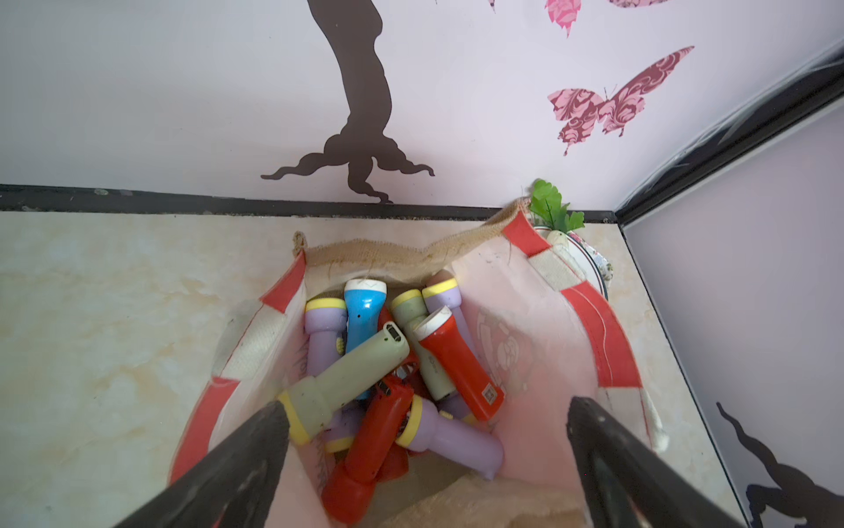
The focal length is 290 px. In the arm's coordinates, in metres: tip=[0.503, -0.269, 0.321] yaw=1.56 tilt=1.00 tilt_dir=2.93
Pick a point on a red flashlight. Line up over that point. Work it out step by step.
Red flashlight: pixel (438, 334)
Going straight down, the gripper lands at: (353, 425)
Error right in the image ≈ 0.076 m
Error up in the image ≈ 0.080 m
Image right, in the arm's axes = (cos(yaw), sin(yaw)) = (cos(1.56), sin(1.56)) = (0.011, 1.000)
Image up, in the arm's axes = (-sin(yaw), cos(yaw)) = (-1.000, 0.011)
Move = error right * image right + error up * image up = 0.076 * (0.011, 1.000) + 0.080 * (-1.000, 0.011) = (-0.079, 0.077) m
Goal = tip + move = (0.503, -0.269) + (-0.079, 0.077) = (0.424, -0.192) m
Length of the move = sqrt((-0.079)^2 + 0.077^2) = 0.110 m
Lined up before the move (within 0.02 m)? 0.110 >= 0.02, so no
